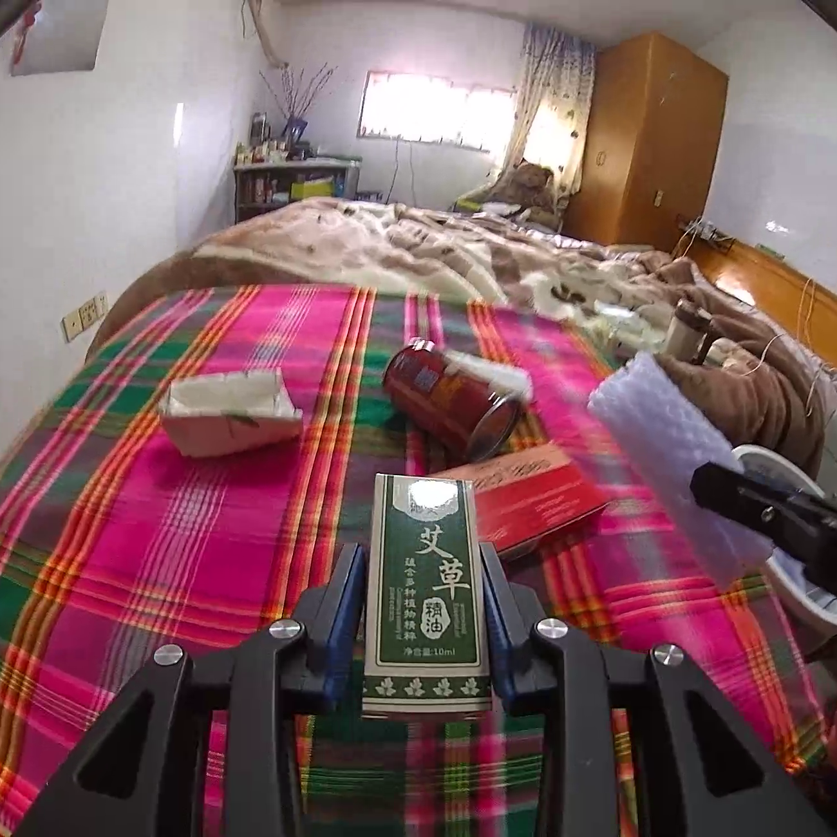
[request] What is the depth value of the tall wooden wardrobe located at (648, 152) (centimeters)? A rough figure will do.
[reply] 134 cm
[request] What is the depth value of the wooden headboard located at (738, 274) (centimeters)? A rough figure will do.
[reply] 126 cm
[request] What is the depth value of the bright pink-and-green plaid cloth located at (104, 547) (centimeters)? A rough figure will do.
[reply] 16 cm
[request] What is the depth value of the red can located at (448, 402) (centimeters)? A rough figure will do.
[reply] 24 cm
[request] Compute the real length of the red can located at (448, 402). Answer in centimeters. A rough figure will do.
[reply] 9 cm
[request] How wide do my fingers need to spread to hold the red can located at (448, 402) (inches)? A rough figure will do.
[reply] 2 in
